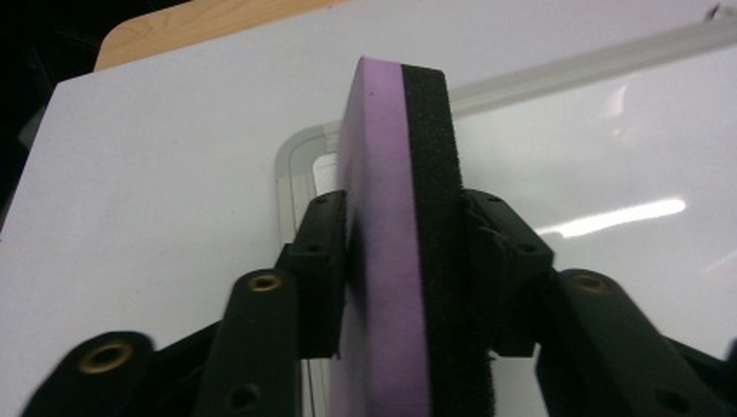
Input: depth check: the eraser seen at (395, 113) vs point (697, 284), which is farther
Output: Farther: point (697, 284)
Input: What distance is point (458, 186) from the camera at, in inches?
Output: 3.6 inches.
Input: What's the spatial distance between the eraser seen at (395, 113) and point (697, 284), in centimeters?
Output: About 11.3 centimeters apart.
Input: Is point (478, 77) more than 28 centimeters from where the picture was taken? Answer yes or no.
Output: No.
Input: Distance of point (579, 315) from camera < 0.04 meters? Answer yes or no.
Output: No.
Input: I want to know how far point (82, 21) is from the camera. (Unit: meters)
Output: That's 1.017 meters.
